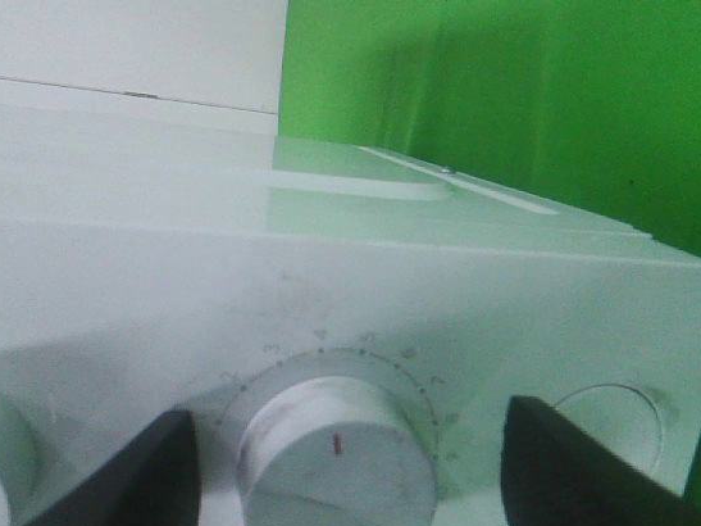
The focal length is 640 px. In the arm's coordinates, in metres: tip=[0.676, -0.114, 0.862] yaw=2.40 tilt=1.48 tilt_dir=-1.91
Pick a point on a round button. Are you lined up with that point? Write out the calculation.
Round button: pixel (617, 425)
Spot straight below the gripper: (336, 451)
Error right in the picture ≈ -0.002 m
Error up in the picture ≈ 0.017 m
Picture right, in the arm's axes = (cos(yaw), sin(yaw)) = (cos(2.40), sin(2.40)) = (-0.737, 0.675)
Picture up, in the arm's axes = (-sin(yaw), cos(yaw)) = (-0.675, -0.737)
Move = error right · picture right + error up · picture up = -0.002 · (-0.737, 0.675) + 0.017 · (-0.675, -0.737) = (-0.010, -0.014) m
New position = tip + move = (0.676, -0.114) + (-0.010, -0.014) = (0.666, -0.128) m
Distance to move = √((-0.010)² + (-0.014)²) = 0.017 m
Lined up (within 0.02 m)? 0.017 < 0.02, so yes
